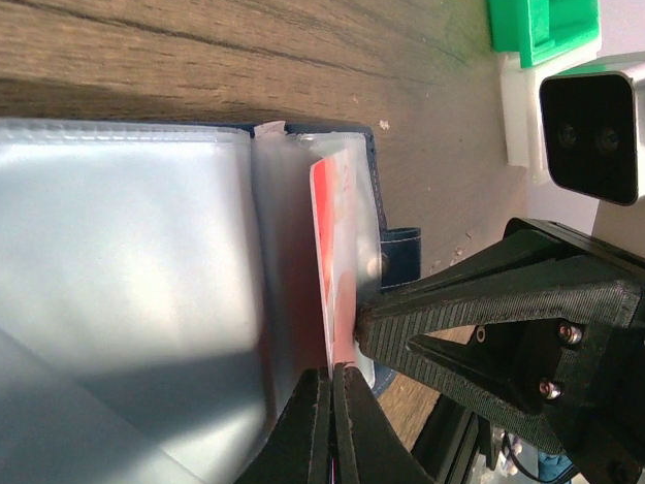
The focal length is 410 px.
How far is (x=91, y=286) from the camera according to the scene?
6.8 centimetres

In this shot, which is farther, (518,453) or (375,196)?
(518,453)

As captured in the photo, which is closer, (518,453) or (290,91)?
(290,91)

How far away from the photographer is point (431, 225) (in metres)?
0.221

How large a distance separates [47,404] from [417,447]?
19.4cm

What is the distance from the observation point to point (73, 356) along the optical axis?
0.218 feet

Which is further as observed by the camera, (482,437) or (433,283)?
(482,437)

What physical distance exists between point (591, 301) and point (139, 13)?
0.132 meters

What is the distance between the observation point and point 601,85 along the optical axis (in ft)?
0.385

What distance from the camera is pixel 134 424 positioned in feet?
0.249

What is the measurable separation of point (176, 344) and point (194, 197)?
30 mm

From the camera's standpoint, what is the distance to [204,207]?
8.7 centimetres

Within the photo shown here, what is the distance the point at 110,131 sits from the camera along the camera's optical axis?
0.070 meters

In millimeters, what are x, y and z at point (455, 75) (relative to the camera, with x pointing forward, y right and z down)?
(260, 86, -108)

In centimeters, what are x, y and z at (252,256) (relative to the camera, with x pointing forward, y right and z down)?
(10.0, -1.7, 0.4)

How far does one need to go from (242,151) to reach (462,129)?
21.9 cm

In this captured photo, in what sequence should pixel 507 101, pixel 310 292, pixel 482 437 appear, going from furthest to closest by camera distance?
pixel 507 101, pixel 482 437, pixel 310 292

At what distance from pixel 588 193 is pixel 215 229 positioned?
4.97 inches

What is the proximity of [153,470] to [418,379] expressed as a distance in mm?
82

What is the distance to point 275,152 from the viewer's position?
0.100m

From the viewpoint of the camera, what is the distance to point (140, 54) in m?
0.077

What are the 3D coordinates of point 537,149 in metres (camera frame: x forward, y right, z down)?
(0.381, 0.205, -0.089)

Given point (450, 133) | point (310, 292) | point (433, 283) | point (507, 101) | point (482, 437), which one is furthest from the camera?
point (507, 101)
